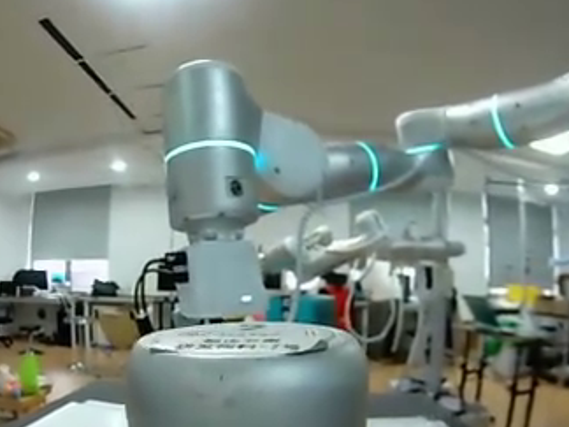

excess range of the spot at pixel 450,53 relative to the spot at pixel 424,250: 1.8 ft
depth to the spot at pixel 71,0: 5.8 ft
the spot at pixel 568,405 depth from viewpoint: 7.2 ft
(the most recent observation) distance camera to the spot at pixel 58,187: 16.4 ft
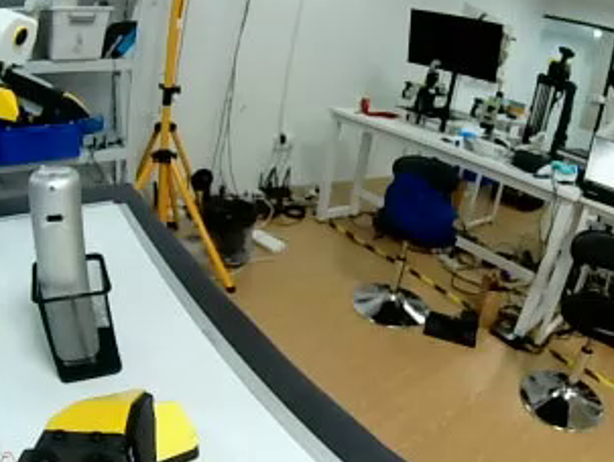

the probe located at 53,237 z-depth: 1.1 ft
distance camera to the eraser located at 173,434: 1.0 ft
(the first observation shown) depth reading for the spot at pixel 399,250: 6.2 ft
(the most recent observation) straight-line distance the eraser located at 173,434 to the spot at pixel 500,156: 6.4 ft
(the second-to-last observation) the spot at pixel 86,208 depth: 16.2 ft
